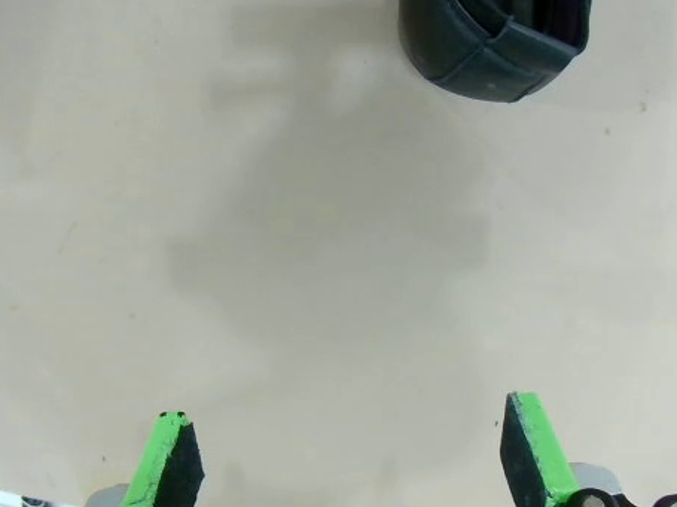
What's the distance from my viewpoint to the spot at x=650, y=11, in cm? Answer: Roughly 23.2 cm
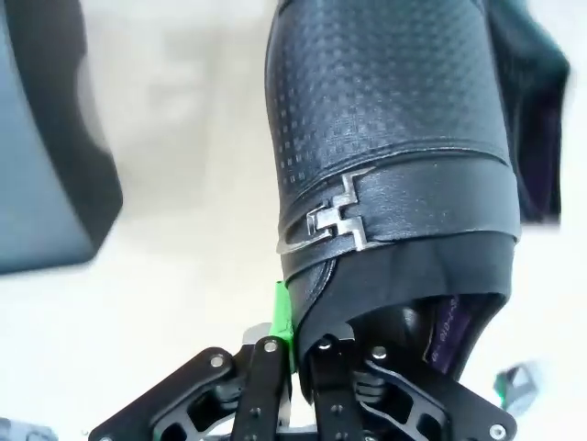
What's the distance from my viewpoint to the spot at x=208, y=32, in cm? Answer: Roughly 18.8 cm
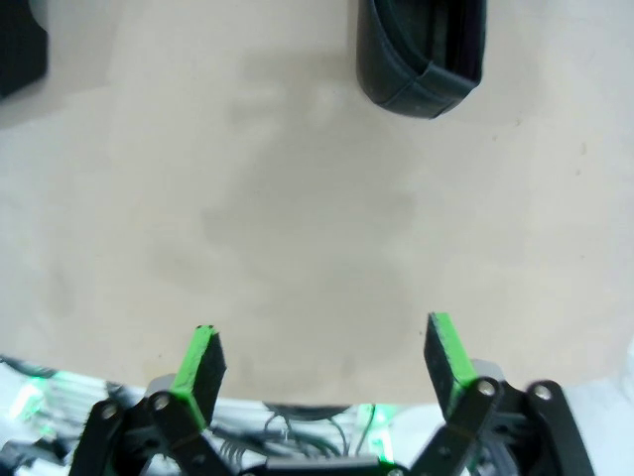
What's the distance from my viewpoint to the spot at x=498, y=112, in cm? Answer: Roughly 24.3 cm
